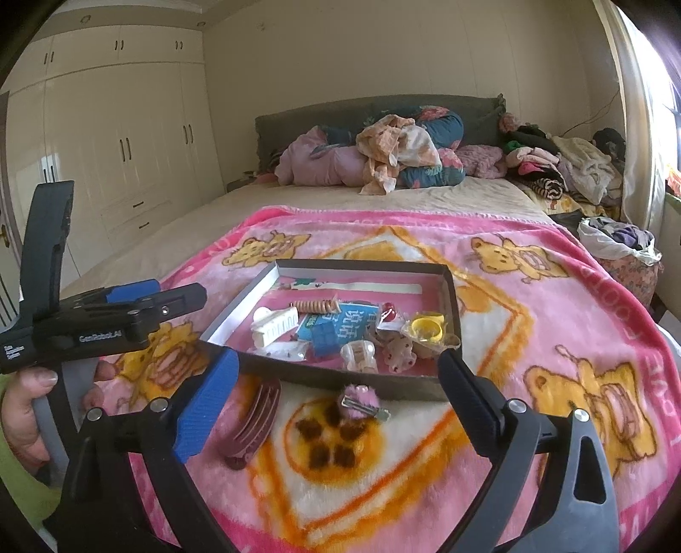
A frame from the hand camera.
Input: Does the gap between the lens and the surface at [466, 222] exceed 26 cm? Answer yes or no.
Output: yes
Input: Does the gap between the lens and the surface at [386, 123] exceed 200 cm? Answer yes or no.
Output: no
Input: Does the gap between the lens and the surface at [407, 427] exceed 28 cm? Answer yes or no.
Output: no
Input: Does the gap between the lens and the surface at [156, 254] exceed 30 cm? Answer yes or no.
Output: yes
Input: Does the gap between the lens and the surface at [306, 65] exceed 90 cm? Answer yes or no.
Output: yes
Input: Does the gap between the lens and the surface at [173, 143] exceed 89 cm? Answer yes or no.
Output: yes
